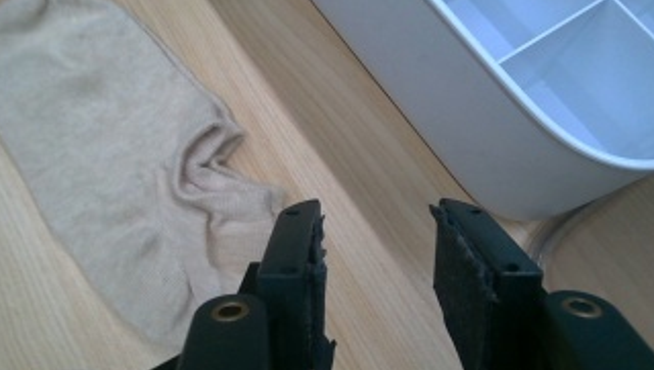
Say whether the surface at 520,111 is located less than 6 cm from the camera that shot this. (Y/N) N.
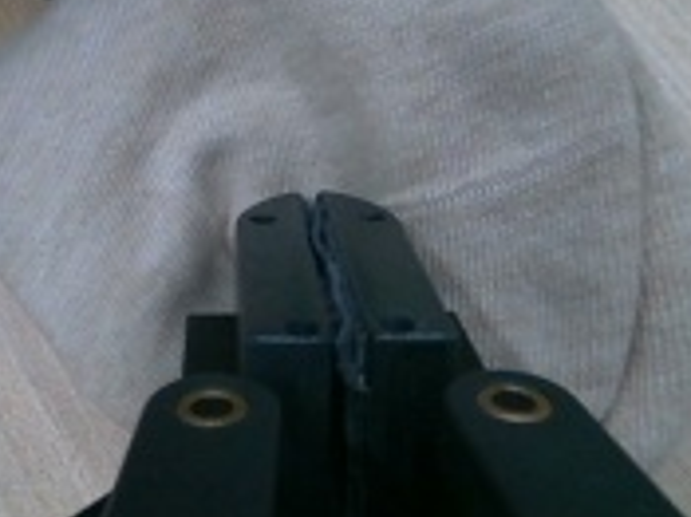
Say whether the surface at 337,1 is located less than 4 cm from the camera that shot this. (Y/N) N.
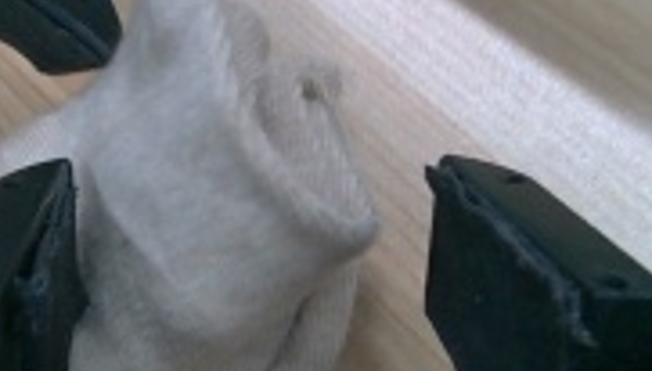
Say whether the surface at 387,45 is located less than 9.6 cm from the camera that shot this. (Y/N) N.
